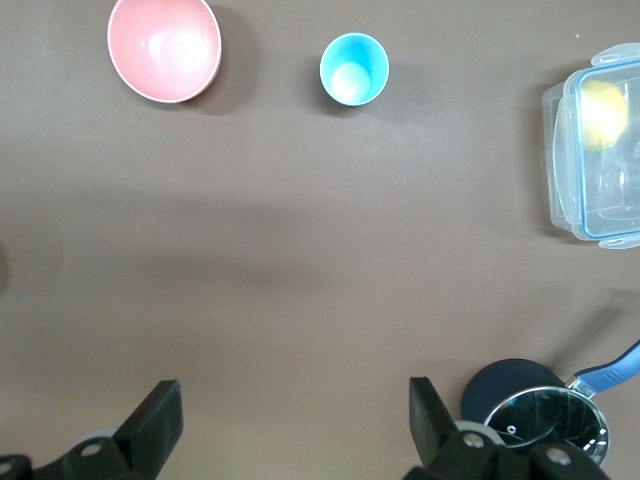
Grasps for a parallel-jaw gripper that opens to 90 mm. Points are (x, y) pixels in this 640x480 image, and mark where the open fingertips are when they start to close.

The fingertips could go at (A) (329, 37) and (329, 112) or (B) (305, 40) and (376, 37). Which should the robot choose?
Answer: A

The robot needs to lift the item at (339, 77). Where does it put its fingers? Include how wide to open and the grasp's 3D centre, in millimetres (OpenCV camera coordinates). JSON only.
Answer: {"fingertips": [[318, 70], [386, 85]], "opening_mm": 90, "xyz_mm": [39, -211, 497]}

